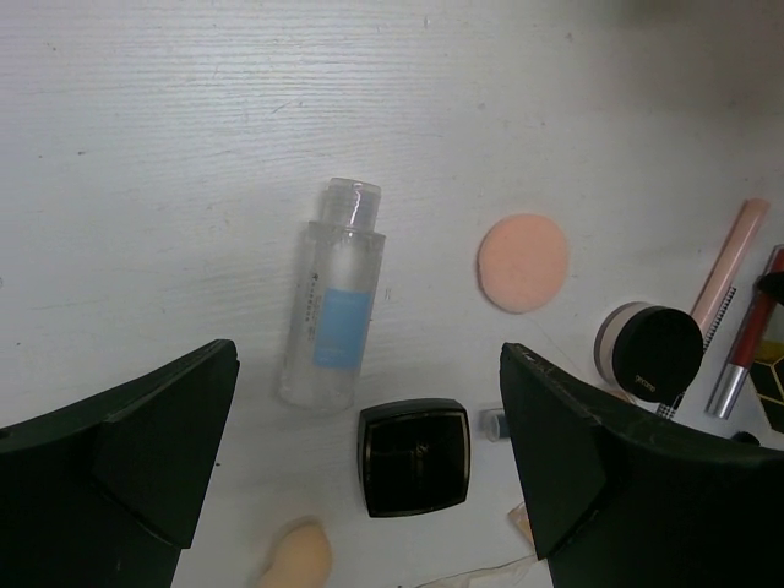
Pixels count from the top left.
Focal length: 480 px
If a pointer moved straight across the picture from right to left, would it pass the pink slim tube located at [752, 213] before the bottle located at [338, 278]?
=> yes
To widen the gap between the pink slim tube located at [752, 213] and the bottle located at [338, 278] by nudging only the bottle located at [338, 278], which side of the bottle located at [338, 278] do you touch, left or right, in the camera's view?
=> right
